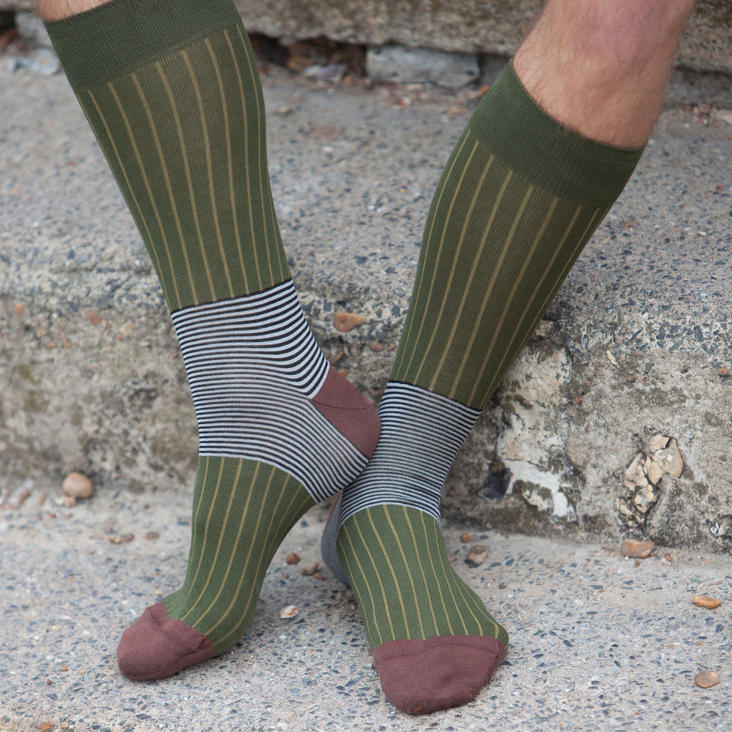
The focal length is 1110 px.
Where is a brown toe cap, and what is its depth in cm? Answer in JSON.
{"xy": [436, 670], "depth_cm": 79.1}
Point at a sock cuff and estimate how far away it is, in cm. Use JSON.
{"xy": [548, 146], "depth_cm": 79.3}
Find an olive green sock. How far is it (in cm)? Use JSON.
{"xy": [455, 371], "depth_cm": 88.5}
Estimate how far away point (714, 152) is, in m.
1.093
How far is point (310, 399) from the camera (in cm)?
88.8
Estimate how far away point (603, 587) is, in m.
0.891
